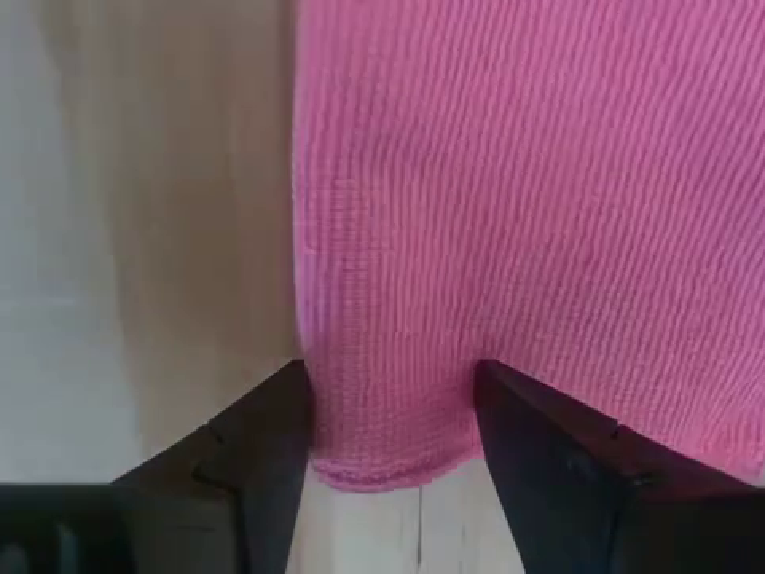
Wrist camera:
What is the Euclidean distance from the gripper fingertips to the pink towel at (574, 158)?

0.056 metres

